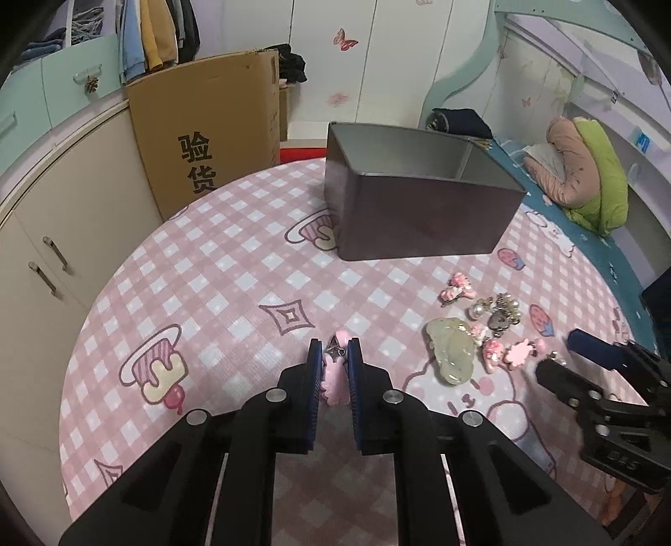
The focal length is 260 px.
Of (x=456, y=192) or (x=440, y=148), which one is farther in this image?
(x=440, y=148)

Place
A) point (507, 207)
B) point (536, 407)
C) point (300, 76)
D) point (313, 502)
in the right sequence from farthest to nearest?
point (300, 76), point (507, 207), point (536, 407), point (313, 502)

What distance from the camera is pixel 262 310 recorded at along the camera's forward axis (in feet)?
0.498

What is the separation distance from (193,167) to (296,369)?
84.0cm

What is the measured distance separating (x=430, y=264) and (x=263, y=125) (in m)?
0.685

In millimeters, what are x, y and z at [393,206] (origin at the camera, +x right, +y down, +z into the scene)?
(34, -45, 148)

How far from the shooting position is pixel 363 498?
91mm

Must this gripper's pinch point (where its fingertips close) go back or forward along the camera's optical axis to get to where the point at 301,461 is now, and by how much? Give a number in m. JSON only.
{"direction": "back", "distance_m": 0.029}

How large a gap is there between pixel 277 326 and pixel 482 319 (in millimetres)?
137

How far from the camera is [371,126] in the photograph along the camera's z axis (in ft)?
0.619

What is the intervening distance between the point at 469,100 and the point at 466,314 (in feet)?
5.373

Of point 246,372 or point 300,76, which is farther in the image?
point 300,76

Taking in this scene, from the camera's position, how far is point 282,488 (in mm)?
91

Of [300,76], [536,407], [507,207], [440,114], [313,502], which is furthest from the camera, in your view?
[440,114]

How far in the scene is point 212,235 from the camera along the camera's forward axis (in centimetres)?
18.7

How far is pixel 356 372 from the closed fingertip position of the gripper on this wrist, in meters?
0.040

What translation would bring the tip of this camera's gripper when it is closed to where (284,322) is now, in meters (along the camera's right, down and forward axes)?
(-0.031, -0.011, 0.018)

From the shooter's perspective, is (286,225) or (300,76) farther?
(300,76)

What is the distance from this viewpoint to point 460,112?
3.538 ft

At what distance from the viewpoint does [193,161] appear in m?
0.666

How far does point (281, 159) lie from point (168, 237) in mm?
1033

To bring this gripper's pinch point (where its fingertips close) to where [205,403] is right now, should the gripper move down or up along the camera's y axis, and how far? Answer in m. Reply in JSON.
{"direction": "down", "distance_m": 0.029}

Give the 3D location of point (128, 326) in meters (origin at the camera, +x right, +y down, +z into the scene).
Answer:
(-0.140, 0.030, 0.131)

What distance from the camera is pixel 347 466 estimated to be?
0.102m

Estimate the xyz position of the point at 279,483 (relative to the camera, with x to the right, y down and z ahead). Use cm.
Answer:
(-2.7, 9.5, 9.3)

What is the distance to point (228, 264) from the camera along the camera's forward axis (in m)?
0.171

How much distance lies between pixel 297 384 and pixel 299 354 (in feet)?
0.172
